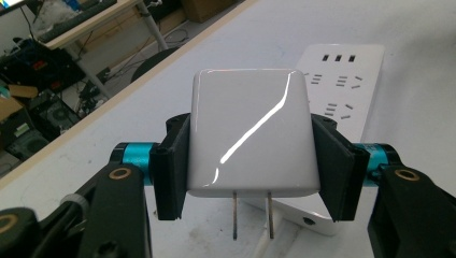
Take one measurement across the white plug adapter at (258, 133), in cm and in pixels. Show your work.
True span ≈ 4.8 cm
Edge pixels: (190, 133), (312, 133)
Span in pixels = 312 - 190 = 122 px
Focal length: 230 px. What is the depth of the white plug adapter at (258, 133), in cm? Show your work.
Distance from the camera = focal length × true span / span in pixels = 230 × 4.8 / 122 = 9.0 cm
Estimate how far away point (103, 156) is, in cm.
32.0
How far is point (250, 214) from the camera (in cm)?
20.1
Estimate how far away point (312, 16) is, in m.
0.41
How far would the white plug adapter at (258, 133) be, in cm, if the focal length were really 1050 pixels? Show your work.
Distance from the camera = focal length × true span / span in pixels = 1050 × 4.8 / 122 = 41.3 cm
